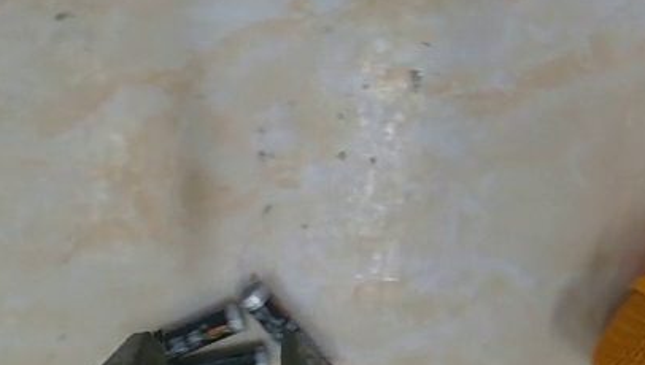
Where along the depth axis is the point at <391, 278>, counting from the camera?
About 9.2 in.
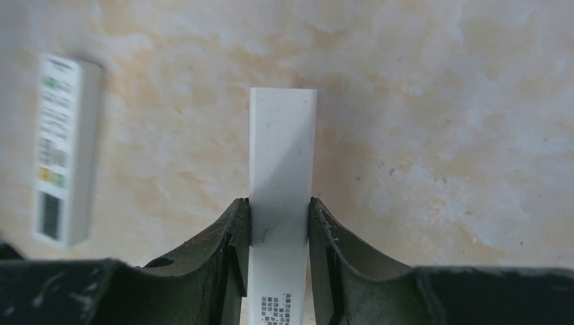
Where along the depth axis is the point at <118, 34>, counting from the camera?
About 8.0 in.
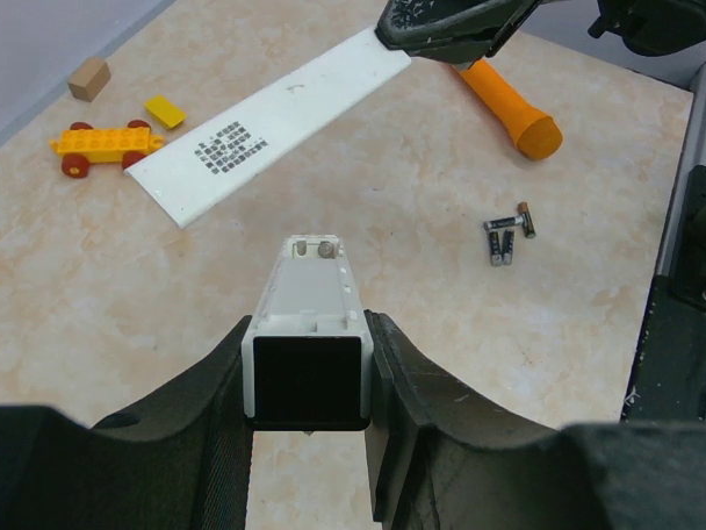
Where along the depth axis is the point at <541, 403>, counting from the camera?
About 18.3 in.
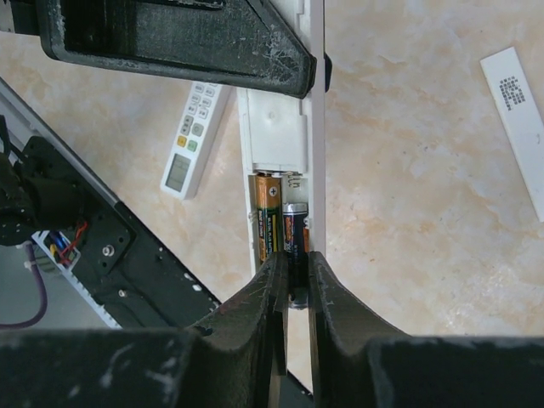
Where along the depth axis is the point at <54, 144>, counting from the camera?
About 19.5 in.
